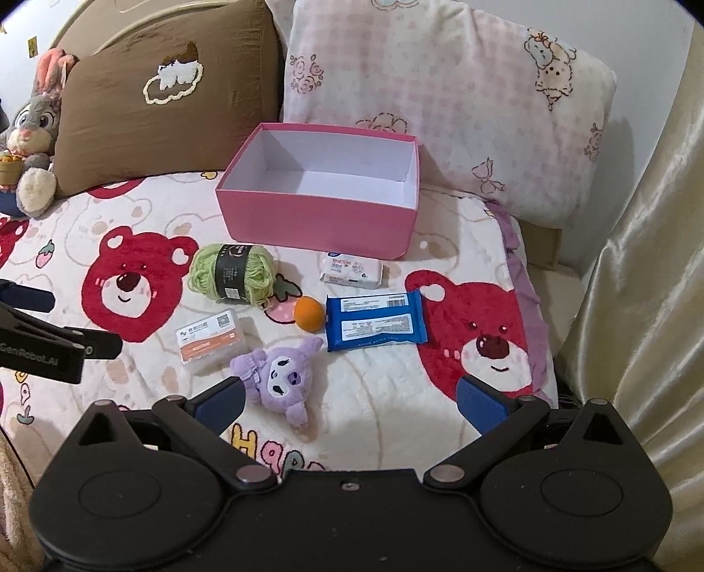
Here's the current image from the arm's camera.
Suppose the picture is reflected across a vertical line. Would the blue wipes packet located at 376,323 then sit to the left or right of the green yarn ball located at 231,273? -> Left
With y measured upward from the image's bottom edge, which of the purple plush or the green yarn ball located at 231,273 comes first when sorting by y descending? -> The green yarn ball
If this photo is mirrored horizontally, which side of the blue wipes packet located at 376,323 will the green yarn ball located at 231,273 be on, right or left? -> Right
